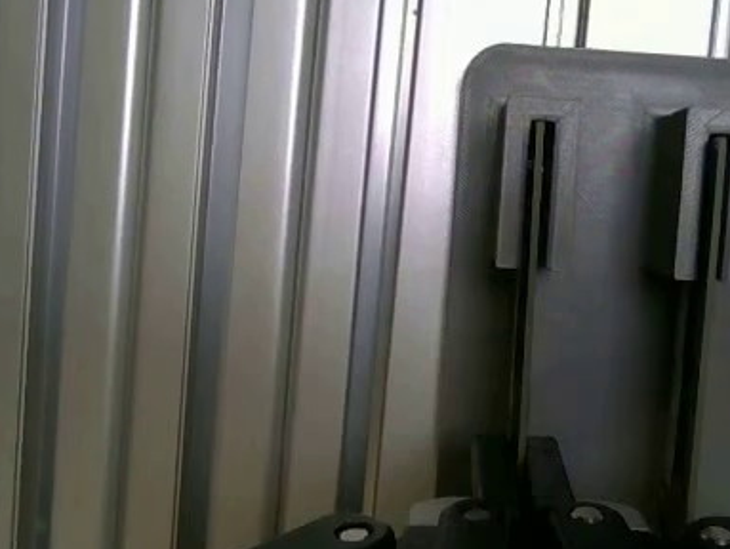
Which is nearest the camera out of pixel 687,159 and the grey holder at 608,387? Pixel 687,159.
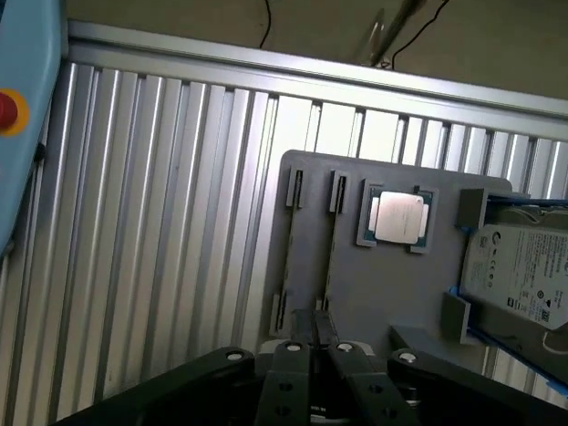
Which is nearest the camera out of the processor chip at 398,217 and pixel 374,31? The processor chip at 398,217.
